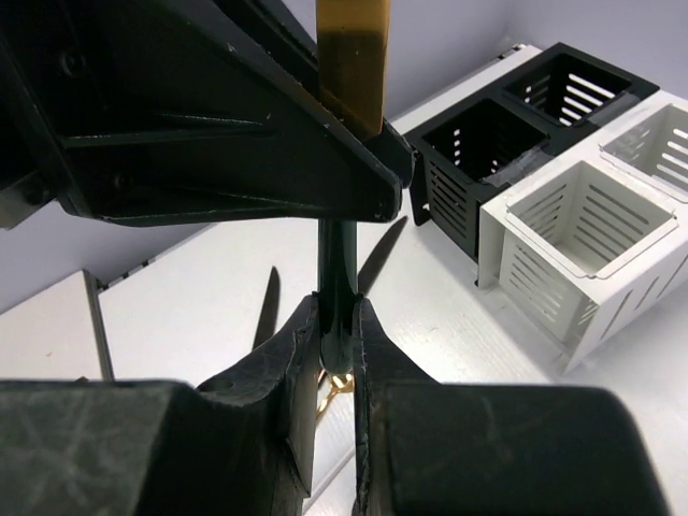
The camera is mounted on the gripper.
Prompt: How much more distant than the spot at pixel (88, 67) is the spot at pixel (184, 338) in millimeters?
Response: around 370 mm

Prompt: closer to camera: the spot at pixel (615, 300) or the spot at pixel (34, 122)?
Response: the spot at pixel (34, 122)

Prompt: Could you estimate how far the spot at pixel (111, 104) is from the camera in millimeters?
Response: around 102 mm

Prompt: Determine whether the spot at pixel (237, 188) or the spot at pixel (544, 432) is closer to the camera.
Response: the spot at pixel (544, 432)

